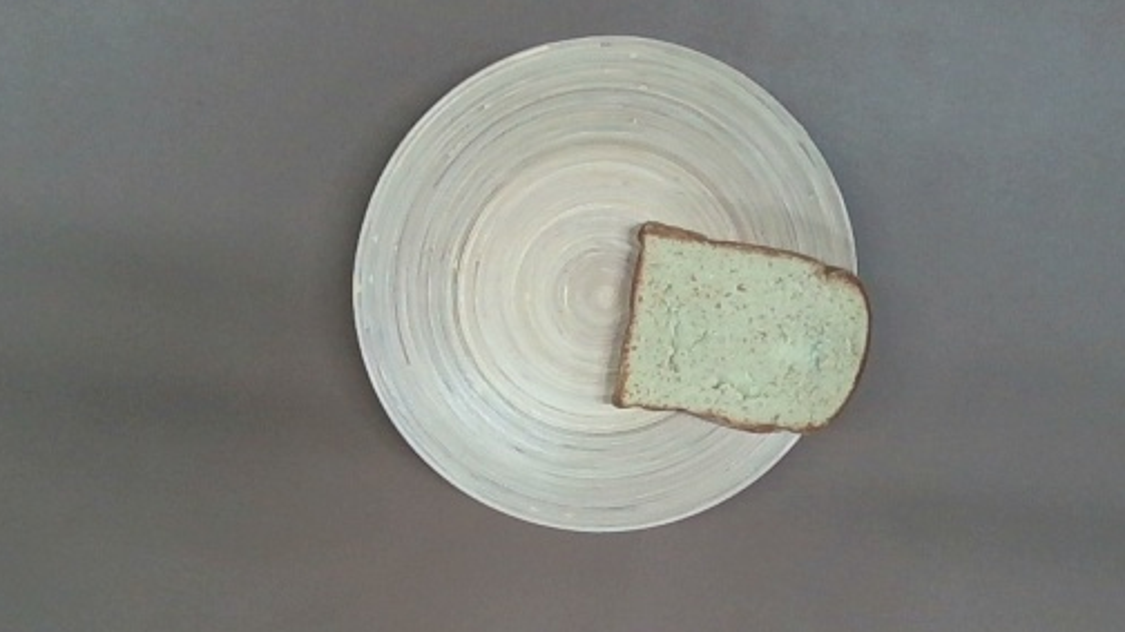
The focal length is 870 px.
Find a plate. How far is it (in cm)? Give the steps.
Position in the image: (498, 293)
Edge pixels: (513, 515), (678, 47)
Size in pixels = sqrt((678 - 513)**2 + (515 - 47)**2) = 496 px
Real size ~ 29.8 cm
Depth = focal length * real size / size in pixels = 870 * 29.8 / 496 = 52.3 cm
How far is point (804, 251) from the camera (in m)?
0.524
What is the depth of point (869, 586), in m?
0.616
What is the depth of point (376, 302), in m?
0.524
